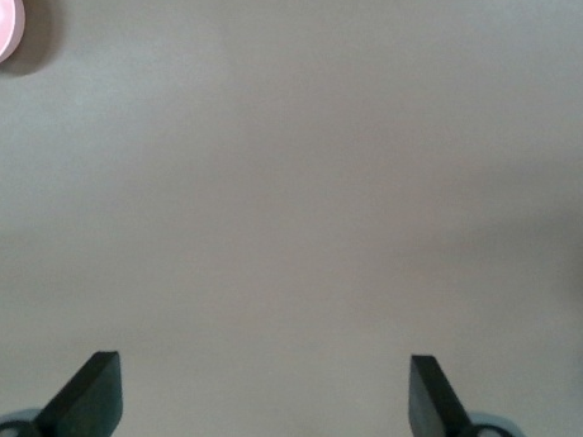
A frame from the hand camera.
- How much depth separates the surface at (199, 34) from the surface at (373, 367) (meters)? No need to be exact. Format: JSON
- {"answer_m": 0.09}
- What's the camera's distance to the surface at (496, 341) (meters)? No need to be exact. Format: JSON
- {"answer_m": 0.63}
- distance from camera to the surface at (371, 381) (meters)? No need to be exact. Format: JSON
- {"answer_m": 0.66}
